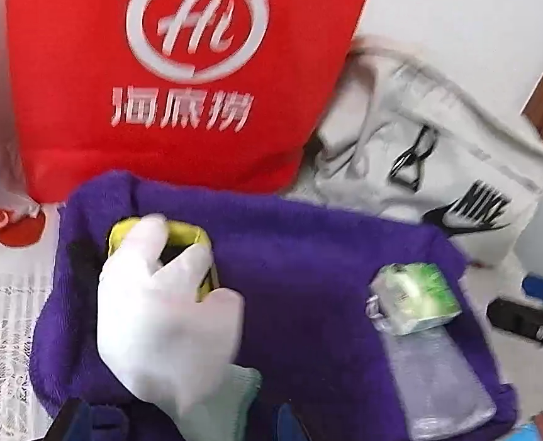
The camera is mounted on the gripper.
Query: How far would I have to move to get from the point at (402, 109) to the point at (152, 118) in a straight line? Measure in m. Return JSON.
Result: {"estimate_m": 0.210}
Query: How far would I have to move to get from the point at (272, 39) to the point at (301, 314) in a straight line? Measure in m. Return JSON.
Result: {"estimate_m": 0.193}
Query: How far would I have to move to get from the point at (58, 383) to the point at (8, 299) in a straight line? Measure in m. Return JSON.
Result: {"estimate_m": 0.093}
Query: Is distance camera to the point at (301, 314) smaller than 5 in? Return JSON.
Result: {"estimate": false}
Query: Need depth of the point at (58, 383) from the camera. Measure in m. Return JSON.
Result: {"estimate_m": 0.150}
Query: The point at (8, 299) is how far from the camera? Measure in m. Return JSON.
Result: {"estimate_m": 0.204}
